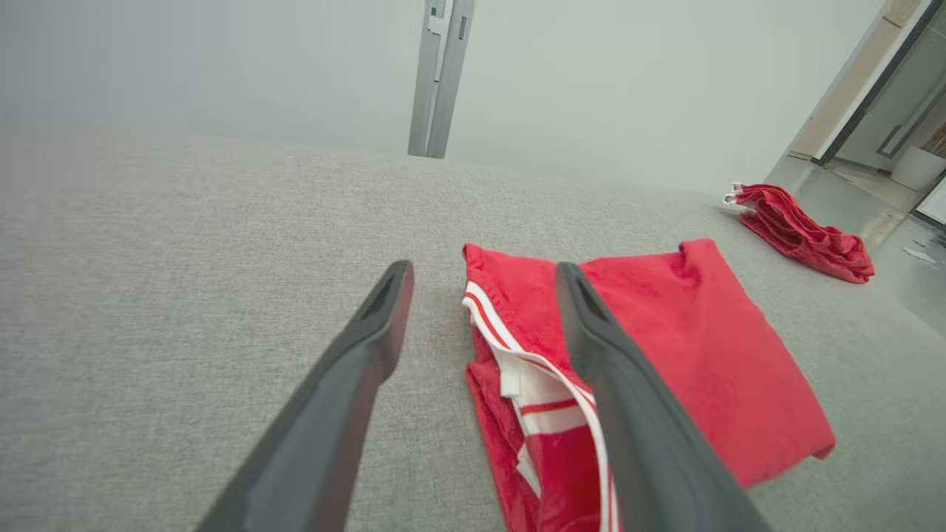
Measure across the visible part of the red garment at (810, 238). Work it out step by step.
Physical span ≈ 20.0 cm
Edge pixels: (734, 190), (869, 276)
Span in the image = √((869 − 734)² + (276 − 190)²) = 160 px
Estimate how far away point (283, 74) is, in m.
0.59
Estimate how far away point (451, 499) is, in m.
0.15
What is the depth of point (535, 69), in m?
0.69
